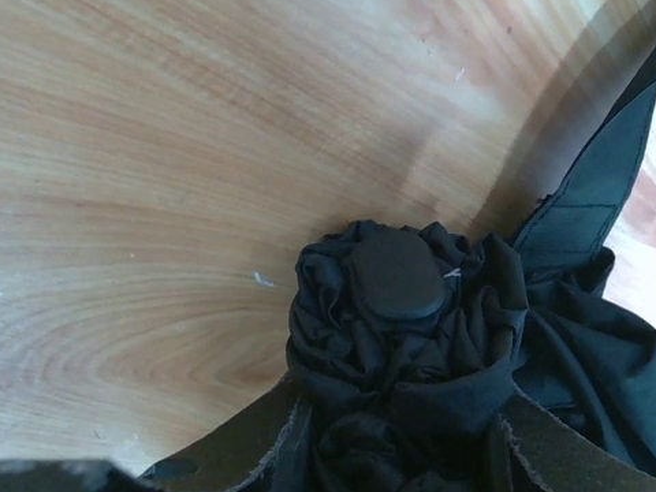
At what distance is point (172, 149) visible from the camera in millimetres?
99

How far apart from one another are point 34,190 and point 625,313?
132 millimetres

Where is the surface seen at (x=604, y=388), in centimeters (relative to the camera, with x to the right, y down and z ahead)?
(7.0, 3.6, 13.9)

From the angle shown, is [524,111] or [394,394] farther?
[524,111]

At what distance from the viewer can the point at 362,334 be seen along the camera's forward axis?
0.107m

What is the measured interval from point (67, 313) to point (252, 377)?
49 mm

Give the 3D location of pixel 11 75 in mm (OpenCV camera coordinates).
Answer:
(-40, -22, 83)

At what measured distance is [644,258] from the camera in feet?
0.652

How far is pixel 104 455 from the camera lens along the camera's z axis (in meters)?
0.143

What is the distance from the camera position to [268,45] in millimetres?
94

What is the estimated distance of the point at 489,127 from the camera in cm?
12.5

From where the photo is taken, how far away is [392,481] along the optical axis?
96 millimetres

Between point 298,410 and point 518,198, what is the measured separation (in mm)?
79

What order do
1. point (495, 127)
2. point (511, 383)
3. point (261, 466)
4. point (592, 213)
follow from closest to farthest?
1. point (261, 466)
2. point (511, 383)
3. point (495, 127)
4. point (592, 213)

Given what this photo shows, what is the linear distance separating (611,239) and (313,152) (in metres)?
0.117

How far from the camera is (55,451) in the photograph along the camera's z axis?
0.135m

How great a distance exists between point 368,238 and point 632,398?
82 millimetres

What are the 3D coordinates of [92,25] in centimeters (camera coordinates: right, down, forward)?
(-3.0, -2.8, 8.2)

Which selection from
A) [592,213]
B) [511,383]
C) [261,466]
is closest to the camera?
[261,466]

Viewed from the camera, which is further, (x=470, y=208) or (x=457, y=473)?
(x=470, y=208)

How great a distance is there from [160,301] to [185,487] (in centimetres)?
5.6

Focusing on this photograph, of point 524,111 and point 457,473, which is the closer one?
point 457,473

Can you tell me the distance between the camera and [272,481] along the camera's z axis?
0.274 feet
